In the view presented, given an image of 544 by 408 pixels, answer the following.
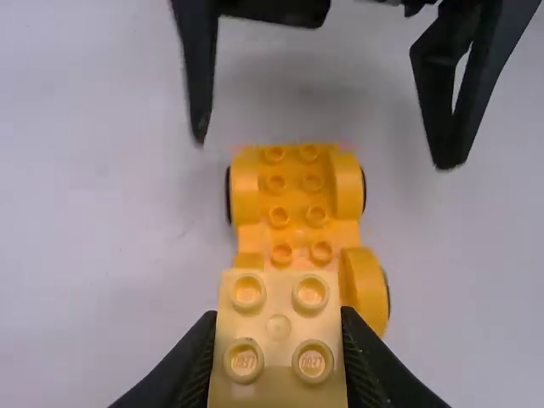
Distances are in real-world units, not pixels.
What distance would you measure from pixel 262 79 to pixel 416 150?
4.12 inches

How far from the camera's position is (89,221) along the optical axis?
16.1cm

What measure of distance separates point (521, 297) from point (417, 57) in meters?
0.124

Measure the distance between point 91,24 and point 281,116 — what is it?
0.520 feet

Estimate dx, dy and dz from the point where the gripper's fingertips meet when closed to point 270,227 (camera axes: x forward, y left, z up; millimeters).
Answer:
(46, 4, 26)

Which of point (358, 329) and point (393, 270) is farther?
point (393, 270)

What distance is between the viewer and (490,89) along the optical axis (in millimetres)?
119

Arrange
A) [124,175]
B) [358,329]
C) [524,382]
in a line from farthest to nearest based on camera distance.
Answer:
[124,175], [524,382], [358,329]

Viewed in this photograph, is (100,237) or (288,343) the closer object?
(288,343)

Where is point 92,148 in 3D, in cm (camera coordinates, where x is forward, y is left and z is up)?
(18.2, 10.3, 3.2)

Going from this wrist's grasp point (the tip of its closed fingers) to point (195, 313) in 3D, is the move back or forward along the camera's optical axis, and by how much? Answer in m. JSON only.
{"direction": "forward", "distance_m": 0.048}

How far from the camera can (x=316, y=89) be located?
20.9cm

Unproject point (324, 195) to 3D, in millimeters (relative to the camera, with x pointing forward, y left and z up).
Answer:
(148, -20, 5)

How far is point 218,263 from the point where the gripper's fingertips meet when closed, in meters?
0.066

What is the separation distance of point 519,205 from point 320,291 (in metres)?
0.147

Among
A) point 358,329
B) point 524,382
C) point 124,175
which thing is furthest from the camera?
point 124,175

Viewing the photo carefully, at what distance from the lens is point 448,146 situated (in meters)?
0.133

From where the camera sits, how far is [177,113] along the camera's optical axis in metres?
0.196

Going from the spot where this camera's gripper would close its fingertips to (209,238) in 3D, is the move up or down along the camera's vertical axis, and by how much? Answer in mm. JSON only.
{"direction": "up", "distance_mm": 19}

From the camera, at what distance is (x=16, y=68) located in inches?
8.25

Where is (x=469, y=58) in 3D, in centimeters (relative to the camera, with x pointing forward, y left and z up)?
(12.4, -7.2, 5.6)

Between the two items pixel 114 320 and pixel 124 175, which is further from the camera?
pixel 124 175

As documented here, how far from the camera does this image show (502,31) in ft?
0.374

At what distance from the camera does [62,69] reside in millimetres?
210

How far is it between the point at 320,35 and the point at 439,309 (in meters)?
0.194

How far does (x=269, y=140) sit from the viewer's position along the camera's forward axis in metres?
0.188

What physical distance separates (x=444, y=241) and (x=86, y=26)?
0.270 meters
